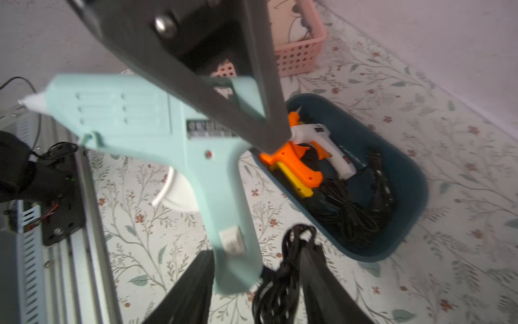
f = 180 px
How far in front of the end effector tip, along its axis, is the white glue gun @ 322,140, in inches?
The axial distance from the jaws to the white glue gun @ 322,140 is 9.2 in.
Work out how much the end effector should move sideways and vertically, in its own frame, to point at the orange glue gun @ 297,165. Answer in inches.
The in-plane displacement from the gripper axis to the orange glue gun @ 297,165 amounts to 2.5 in to the right and 2.0 in down.
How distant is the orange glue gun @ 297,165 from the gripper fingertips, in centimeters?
Right now, the orange glue gun @ 297,165 is 20.9 cm from the gripper tips.
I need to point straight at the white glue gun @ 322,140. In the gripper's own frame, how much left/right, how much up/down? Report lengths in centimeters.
The sideways and vertical offset from the gripper's axis to the white glue gun @ 322,140 is 11.2 cm to the right and 2.6 cm down.
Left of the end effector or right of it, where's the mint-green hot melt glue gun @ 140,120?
Relative to my fingers, the mint-green hot melt glue gun @ 140,120 is on my left.
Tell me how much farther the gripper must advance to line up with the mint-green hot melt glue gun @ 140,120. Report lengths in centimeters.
In the pointing direction, the distance still to close between the jaws and the mint-green hot melt glue gun @ 140,120 is 1.6 cm.
